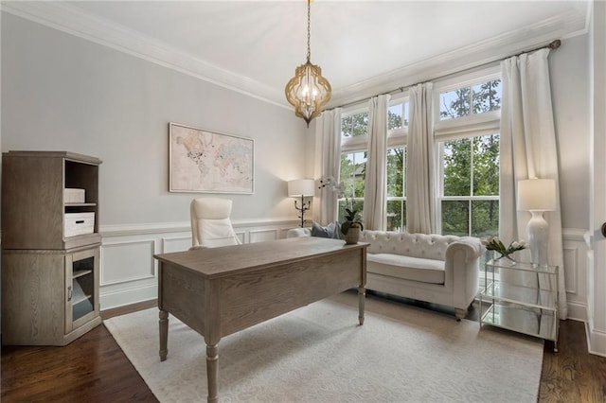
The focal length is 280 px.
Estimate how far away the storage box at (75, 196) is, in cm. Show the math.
Opposite edges: (63, 195), (85, 195)
True size ≈ 19.1 cm
Size in pixels = 85 - 63 = 22 px
Distance = focal length · true size / size in pixels = 280 · 19.1 / 22 = 243.1 cm
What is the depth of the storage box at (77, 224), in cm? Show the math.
Opposite edges: (64, 224), (95, 224)
True size ≈ 26.9 cm
Size in pixels = 95 - 64 = 31 px
Distance = focal length · true size / size in pixels = 280 · 26.9 / 31 = 243.0 cm
